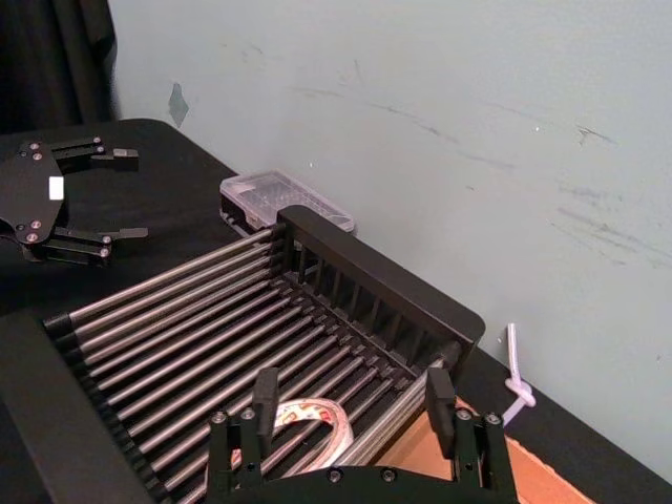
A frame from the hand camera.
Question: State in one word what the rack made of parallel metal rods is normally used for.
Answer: Draining

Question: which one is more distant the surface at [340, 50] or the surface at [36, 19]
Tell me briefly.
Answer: The surface at [36, 19] is the farther one.

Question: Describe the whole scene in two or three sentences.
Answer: A black rack with shiny metal rods sits on a black surface beside a scuffed pale wall, with a roll of tape in it. A clear plastic case and a knotted pale strip lie near the wall, and part of a brown cardboard item shows beside the rack. Another black robotic gripper is at the left, and the camera's own gripper fingers are at the bottom.

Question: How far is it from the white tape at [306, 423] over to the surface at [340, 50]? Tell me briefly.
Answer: Close to 36.1 cm.

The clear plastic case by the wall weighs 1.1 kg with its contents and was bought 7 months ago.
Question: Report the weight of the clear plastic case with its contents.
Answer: The clear plastic case weighs 1.1 kg with its contents.

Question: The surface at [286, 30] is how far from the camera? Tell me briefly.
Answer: It's roughly 47.7 cm from the lens.

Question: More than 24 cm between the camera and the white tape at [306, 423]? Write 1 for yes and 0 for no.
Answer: 1

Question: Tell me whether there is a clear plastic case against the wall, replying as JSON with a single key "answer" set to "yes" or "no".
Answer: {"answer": "yes"}

